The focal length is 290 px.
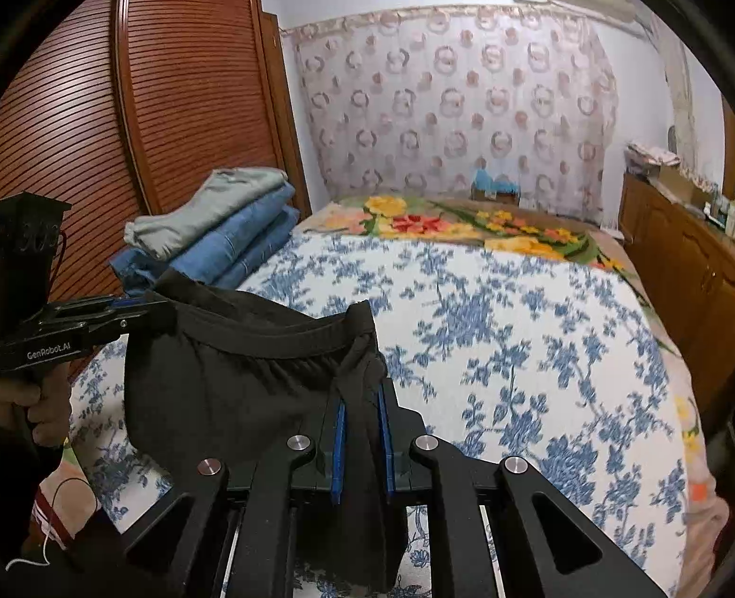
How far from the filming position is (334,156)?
209.1 centimetres

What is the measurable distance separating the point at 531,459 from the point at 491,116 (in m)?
2.022

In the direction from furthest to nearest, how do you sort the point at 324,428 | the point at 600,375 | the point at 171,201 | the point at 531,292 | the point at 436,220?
the point at 436,220 → the point at 171,201 → the point at 531,292 → the point at 600,375 → the point at 324,428

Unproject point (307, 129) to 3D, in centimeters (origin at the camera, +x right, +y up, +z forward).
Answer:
(-44.7, 131.8, 203.9)

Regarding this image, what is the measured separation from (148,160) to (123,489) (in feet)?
3.151

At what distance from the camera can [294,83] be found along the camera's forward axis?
179.1 cm

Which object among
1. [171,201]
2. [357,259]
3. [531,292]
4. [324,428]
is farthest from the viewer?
[171,201]

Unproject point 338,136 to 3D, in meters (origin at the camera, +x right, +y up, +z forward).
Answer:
(-0.203, 1.209, 1.989)

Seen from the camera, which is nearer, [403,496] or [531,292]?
[403,496]

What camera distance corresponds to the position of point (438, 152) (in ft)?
6.015

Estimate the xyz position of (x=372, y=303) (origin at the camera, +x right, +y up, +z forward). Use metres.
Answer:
(0.005, -0.005, 0.317)

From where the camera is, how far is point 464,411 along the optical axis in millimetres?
202

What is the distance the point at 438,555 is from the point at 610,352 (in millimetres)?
286

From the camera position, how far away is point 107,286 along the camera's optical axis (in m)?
0.665

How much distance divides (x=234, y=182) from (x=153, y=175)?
617 millimetres

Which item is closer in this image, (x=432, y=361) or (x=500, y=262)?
(x=432, y=361)

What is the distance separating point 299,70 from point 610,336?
2422mm

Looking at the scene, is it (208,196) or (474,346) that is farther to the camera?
(208,196)

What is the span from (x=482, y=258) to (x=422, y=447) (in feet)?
1.109

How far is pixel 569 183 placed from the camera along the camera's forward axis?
5.152ft

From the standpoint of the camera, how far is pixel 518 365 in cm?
22.8

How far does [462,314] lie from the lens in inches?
11.34

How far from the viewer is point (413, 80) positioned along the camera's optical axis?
1.586 meters
